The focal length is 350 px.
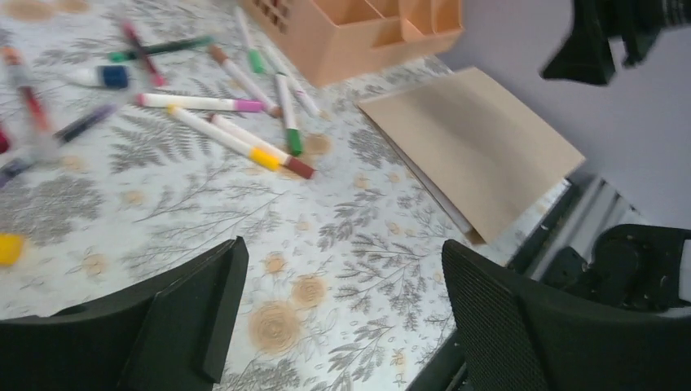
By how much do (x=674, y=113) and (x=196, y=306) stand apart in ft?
2.149

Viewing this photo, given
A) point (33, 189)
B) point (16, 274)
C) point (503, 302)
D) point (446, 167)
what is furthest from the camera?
point (446, 167)

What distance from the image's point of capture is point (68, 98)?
1.062ft

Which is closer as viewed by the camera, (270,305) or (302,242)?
(270,305)

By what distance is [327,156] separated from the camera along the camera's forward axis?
397mm

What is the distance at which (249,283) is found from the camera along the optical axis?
0.293 meters

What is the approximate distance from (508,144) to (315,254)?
1.141ft

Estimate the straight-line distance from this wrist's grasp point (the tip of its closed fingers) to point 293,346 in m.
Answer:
0.168

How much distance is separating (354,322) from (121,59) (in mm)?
358

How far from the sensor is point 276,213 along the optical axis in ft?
1.104

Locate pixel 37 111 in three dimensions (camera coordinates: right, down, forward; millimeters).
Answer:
(-261, -74, 292)

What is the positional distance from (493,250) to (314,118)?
26.4 centimetres

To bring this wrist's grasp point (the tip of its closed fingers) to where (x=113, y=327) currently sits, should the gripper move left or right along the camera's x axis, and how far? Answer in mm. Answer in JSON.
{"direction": "left", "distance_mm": 42}

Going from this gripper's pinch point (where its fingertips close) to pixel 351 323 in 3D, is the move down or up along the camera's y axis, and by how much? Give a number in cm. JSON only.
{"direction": "down", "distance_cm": 9.0}

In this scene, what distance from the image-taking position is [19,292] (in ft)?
0.775

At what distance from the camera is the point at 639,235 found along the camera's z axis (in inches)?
11.60

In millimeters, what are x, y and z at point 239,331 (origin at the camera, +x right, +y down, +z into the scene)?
(-84, 103, 271)

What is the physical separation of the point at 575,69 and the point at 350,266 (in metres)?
0.313

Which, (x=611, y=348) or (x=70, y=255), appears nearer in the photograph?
(x=611, y=348)

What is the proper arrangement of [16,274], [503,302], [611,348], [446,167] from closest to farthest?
[611,348] < [503,302] < [16,274] < [446,167]

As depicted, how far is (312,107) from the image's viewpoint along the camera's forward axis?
419mm

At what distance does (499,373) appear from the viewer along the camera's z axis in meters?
0.094

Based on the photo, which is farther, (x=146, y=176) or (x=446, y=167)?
(x=446, y=167)

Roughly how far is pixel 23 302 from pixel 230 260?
209 millimetres

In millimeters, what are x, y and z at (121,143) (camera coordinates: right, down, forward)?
(-207, -51, 318)

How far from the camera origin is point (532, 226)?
17.97 inches

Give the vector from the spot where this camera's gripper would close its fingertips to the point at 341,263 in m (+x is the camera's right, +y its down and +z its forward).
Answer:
(-0.004, 0.042, 0.183)
